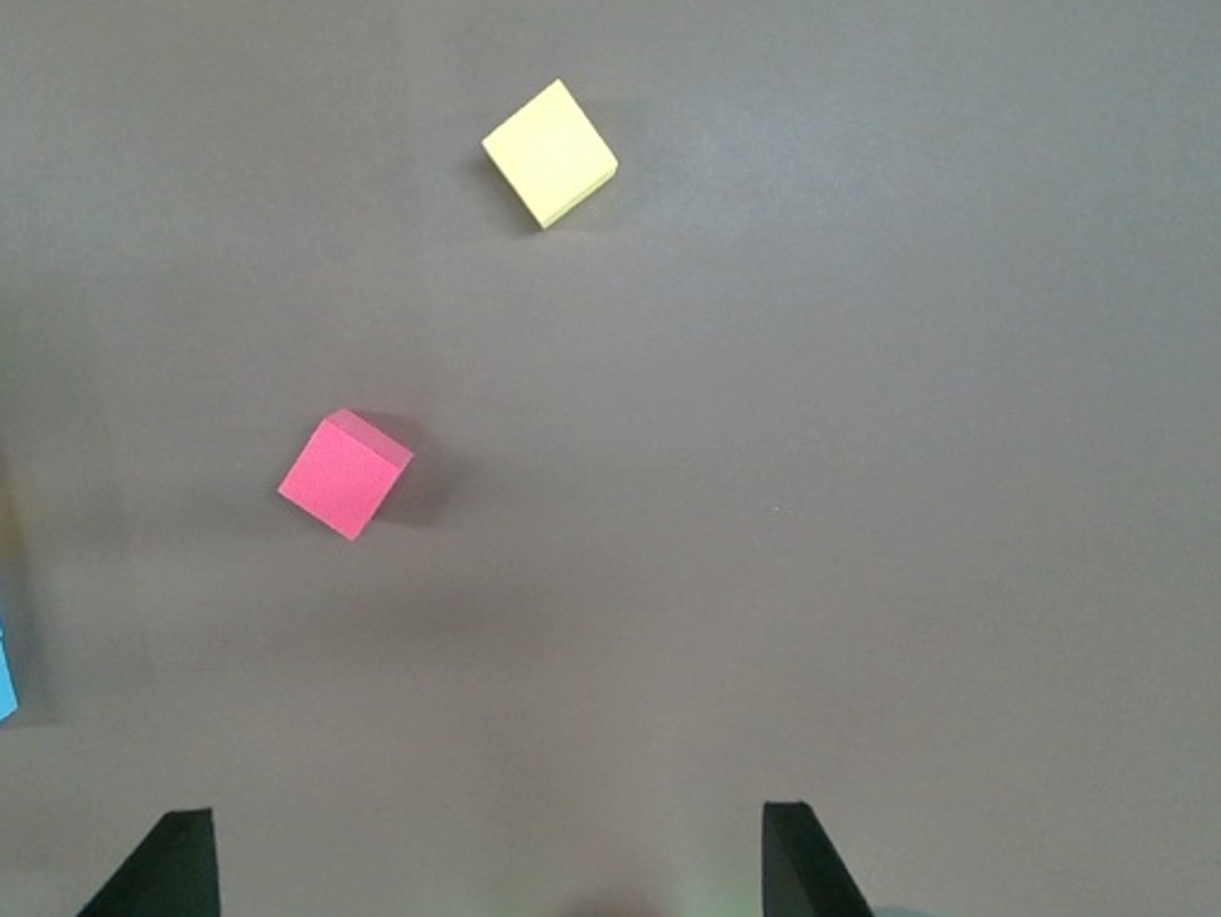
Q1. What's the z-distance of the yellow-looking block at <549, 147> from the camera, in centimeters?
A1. The camera is 57 centimeters from the yellow-looking block at <549, 147>.

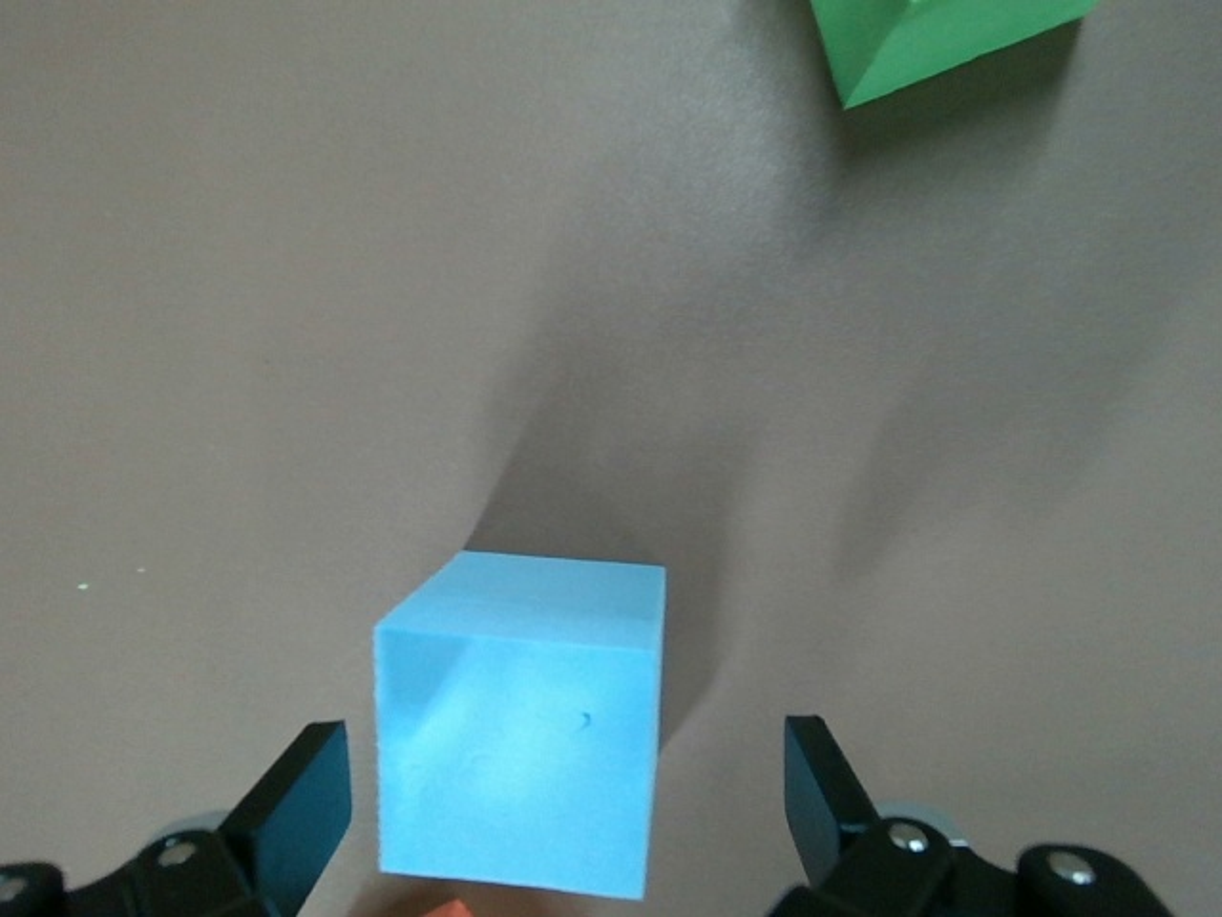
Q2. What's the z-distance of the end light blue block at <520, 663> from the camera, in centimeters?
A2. The camera is 15 centimeters from the end light blue block at <520, 663>.

